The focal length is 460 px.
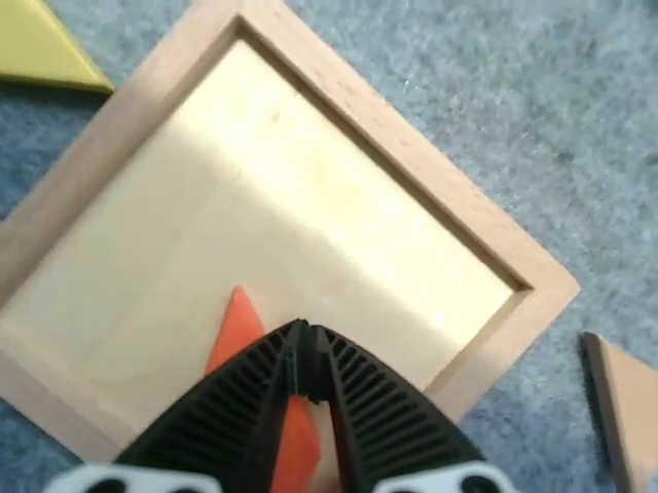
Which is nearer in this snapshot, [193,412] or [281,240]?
[193,412]

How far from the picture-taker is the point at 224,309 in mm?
124

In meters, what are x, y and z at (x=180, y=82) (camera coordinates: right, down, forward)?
(-0.039, -0.040, 0.114)

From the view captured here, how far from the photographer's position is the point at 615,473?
0.427 feet

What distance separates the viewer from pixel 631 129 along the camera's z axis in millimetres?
130

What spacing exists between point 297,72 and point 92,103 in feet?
0.178

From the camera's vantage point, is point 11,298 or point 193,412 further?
point 11,298

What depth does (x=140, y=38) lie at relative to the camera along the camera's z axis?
12.1 centimetres

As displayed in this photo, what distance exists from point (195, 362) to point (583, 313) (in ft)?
0.358

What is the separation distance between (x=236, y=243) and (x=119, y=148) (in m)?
0.037

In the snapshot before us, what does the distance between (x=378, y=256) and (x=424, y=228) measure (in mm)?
14

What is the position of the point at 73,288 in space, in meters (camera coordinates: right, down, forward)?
(-0.069, 0.011, 0.120)

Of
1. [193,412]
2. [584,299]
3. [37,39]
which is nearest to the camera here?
[193,412]

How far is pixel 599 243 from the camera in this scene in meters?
0.132

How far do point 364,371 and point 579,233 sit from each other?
0.075 meters

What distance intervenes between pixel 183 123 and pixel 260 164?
22 millimetres

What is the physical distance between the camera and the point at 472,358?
0.405 ft

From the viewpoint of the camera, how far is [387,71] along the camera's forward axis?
125 mm

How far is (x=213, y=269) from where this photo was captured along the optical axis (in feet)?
0.404

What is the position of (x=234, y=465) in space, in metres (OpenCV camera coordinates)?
(-0.018, 0.036, 0.077)

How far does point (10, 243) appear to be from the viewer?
4.48 inches

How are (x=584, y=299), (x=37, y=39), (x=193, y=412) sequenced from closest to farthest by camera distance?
(x=193, y=412) → (x=37, y=39) → (x=584, y=299)

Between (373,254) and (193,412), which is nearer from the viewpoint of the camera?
(193,412)
